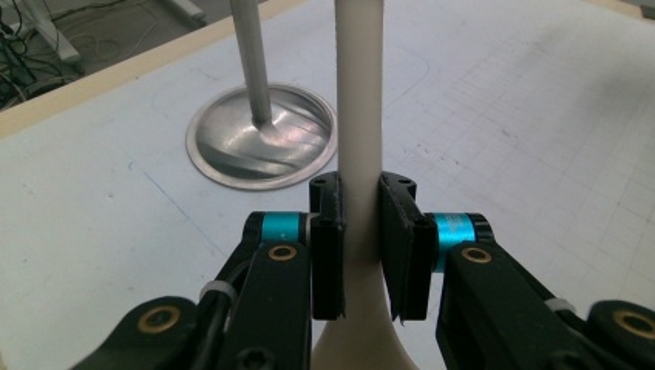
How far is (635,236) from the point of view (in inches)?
10.78

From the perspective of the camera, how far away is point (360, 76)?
9.6cm

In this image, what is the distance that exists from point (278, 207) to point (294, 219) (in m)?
0.198

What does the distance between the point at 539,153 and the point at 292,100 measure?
0.826 feet

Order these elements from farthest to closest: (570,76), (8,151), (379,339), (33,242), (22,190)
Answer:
(570,76)
(8,151)
(22,190)
(33,242)
(379,339)

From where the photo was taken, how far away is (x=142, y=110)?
34.3 centimetres

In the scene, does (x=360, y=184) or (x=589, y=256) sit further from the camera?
(x=589, y=256)

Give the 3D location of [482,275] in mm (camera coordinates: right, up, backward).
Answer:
(29, -17, -63)

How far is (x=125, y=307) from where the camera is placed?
0.226 meters

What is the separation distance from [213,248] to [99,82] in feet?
0.845

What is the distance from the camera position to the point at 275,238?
8.2 centimetres

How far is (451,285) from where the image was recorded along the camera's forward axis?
69 mm

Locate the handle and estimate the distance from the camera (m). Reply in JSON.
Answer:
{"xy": [360, 93], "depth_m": 0.097}

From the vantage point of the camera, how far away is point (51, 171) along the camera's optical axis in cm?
29.1

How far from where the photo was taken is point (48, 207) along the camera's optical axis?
0.270 meters

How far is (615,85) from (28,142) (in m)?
0.634

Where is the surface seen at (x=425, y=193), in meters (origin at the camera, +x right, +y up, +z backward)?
(0.085, -0.007, -0.292)

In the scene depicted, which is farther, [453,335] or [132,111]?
[132,111]
